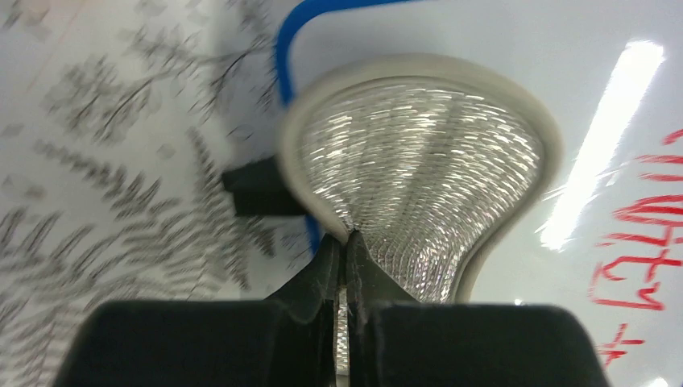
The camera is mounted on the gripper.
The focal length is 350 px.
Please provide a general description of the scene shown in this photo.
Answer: A dark gripper at the bottom of the view is positioned over a silvery, ribbed, flexible-looking item with a pale rim. Beneath it lies a glossy white board with a blue edge and red handwriting, resting on a light surface with a dark leaf-like pattern. The image is somewhat blurred, and a bright streak of light is reflected on the board.
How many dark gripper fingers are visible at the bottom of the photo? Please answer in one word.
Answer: Two
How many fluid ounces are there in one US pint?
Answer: There are 16 US fluid ounces in one US pint.
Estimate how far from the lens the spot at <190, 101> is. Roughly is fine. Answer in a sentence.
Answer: From the lens, the spot at <190, 101> is about 12 centimetres away.
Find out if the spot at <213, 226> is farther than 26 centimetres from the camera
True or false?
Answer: False
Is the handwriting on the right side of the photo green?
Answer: No, the handwriting is red.
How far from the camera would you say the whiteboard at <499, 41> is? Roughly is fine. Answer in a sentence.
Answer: The camera depth at the whiteboard at <499, 41> is 14 centimetres.
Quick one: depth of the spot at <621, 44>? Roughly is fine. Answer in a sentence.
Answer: From the lens, the spot at <621, 44> is about 14 centimetres away.
